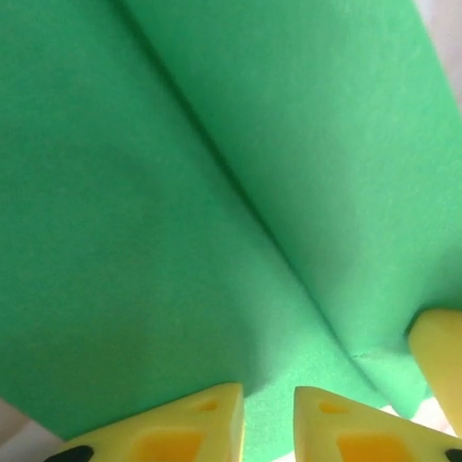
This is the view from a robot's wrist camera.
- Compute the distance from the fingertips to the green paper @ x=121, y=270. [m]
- approx. 0.047 m
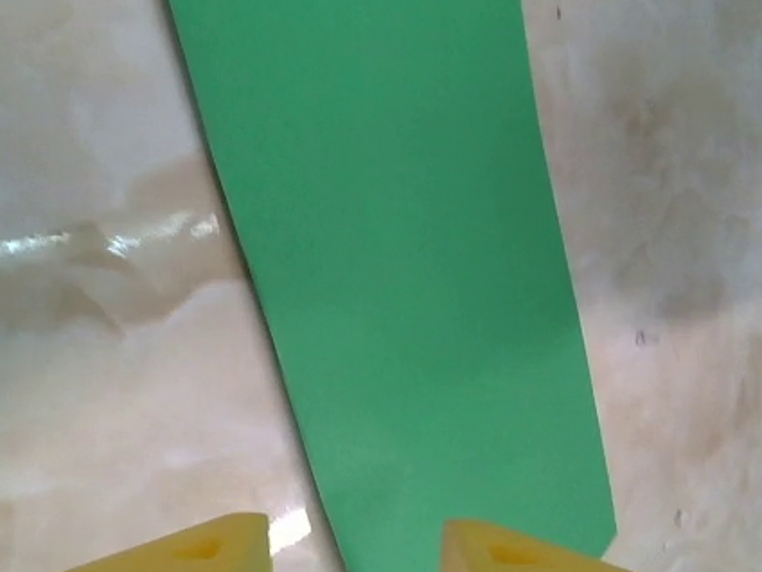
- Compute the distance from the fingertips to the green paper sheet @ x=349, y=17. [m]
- approx. 0.111 m
